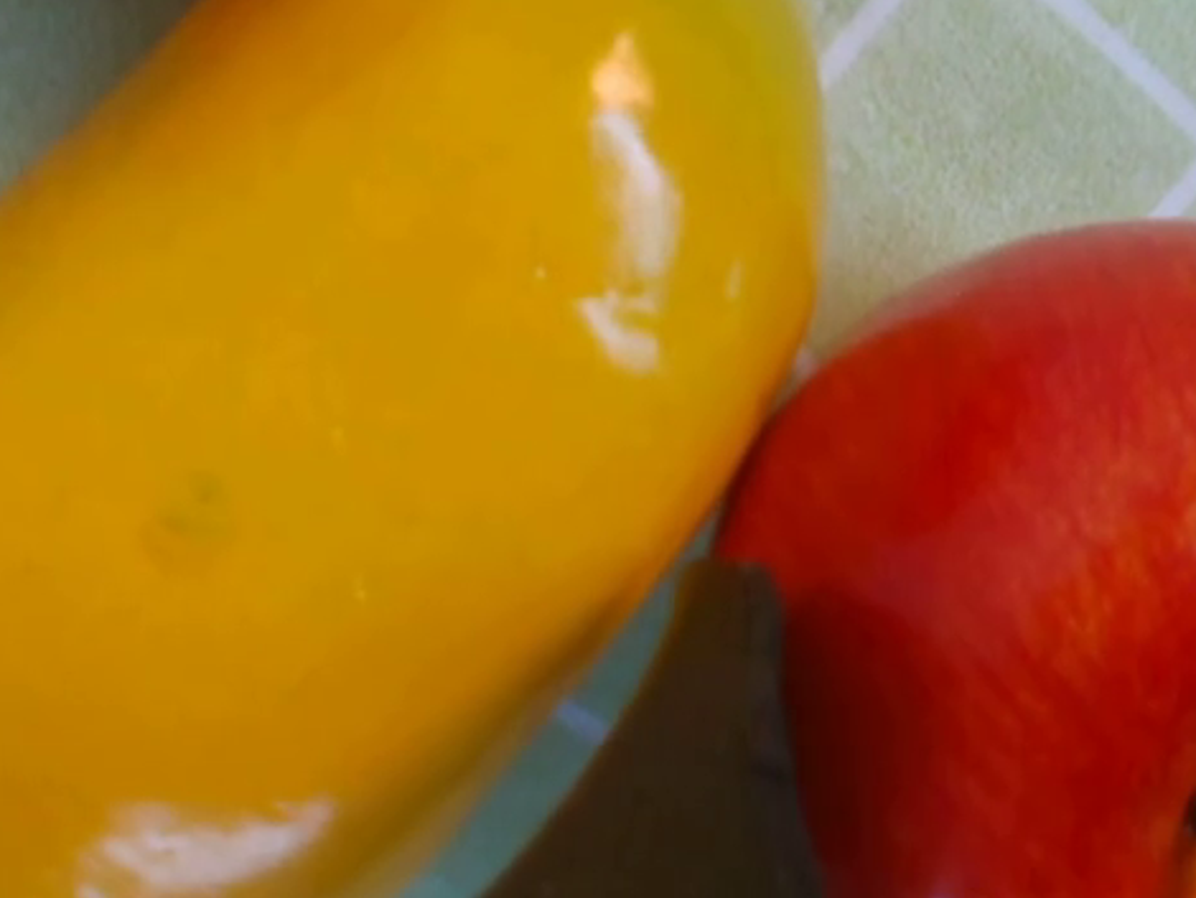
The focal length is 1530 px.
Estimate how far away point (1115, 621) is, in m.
0.11
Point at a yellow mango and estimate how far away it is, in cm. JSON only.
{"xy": [321, 387], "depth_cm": 10.8}
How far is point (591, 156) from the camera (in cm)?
11.0
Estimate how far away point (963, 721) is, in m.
0.11
